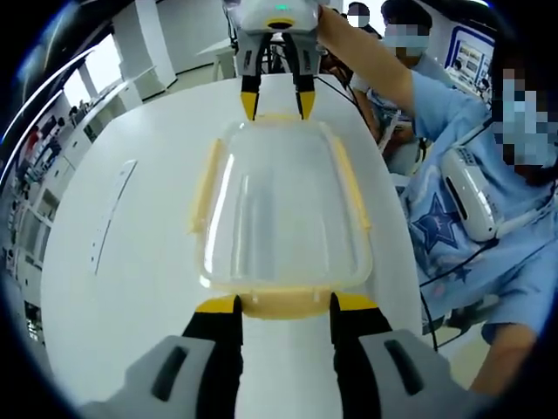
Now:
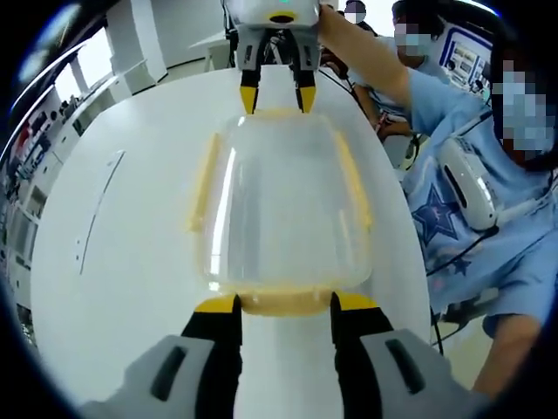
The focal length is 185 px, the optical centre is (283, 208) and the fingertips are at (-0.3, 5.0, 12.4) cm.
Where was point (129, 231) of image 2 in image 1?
[140, 236]
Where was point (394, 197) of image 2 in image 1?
[392, 206]
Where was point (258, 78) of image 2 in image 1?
[258, 82]
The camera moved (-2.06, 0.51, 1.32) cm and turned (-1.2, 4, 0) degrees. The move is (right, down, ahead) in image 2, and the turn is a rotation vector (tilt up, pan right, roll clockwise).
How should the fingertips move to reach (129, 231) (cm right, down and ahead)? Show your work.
Same point in image 1: (140, 236)
Lens distortion: too large to triangulate
Depth ~ 20.1 cm
Right of the camera ~ -22.9 cm
Down from the camera ~ 3.4 cm
Offset = (right, down, depth) - fingertips = (-22.9, 3.4, 20.1) - (-0.3, 5.0, 12.4) = (-22.6, -1.6, 7.7) cm
Between the fingers? no
